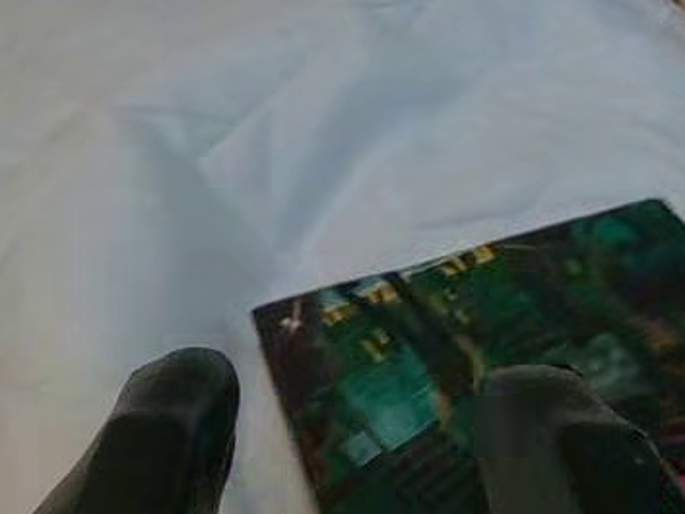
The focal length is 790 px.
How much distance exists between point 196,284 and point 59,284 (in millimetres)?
45

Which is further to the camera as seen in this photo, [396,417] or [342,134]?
[342,134]

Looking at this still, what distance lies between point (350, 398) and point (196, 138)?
0.485 ft

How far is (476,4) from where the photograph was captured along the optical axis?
0.375 metres

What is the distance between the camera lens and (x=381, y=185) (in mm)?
299

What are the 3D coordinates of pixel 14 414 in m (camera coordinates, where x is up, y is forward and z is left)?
(-0.049, 0.235, 0.102)

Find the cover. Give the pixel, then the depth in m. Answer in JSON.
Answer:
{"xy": [579, 340], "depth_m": 0.236}

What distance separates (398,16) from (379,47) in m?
0.026

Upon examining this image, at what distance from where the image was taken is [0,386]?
9.57 inches

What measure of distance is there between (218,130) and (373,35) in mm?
90

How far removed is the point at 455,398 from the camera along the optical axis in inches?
8.91

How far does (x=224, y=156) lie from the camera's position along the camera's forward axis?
32.1cm

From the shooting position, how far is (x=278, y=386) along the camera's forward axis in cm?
23.6

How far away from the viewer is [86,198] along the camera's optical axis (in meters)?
0.268

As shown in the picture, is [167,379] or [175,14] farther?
[175,14]

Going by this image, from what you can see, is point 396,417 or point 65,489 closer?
point 65,489

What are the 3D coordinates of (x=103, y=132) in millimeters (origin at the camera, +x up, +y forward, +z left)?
(46, 292, 89)

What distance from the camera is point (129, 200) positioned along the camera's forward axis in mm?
268
